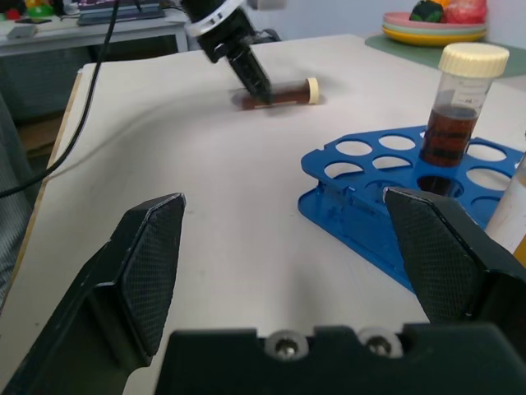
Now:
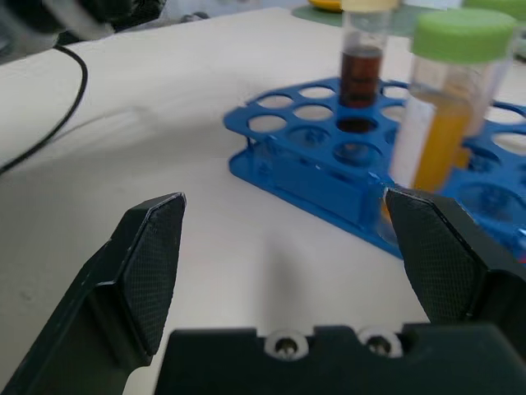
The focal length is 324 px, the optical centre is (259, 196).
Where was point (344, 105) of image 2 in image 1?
[426, 161]
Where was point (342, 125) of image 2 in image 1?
[421, 183]
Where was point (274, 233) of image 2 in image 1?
[340, 284]
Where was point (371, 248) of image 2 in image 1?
hidden
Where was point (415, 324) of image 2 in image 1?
on the gripper
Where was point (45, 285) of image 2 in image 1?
hidden
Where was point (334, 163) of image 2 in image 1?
hidden
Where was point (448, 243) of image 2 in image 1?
on the gripper
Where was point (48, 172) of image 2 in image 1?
[127, 185]
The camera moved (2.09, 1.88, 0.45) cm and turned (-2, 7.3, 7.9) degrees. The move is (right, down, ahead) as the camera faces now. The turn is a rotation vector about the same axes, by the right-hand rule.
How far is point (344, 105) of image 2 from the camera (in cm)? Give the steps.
Same point in image 1: (426, 161)
Lens distortion: small
Without the rotation = (426, 161) rotated by (2, -7.3, -7.9) degrees = (371, 133)
Disparity in y = 133 - 105 = 28 px
Pixels from centre = 133 - 196 = -63 px
Depth = (focal length * move down - pixels from centre * move ahead) / disparity = (324 * 1.88 - (-63) * 0.45) / 28 = (609.12 - (-28.35)) / 28 = 637.47 / 28 = 22.8 cm
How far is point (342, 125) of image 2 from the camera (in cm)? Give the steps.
Same point in image 1: (421, 183)
Lens distortion: small
Without the rotation = (421, 183) rotated by (2, -7.3, -7.9) degrees = (369, 154)
Disparity in y = 154 - 125 = 29 px
Pixels from centre = 154 - 196 = -42 px
Depth = (focal length * move down - pixels from centre * move ahead) / disparity = (324 * 1.88 - (-42) * 0.45) / 29 = (609.12 - (-18.9)) / 29 = 628.02 / 29 = 21.7 cm
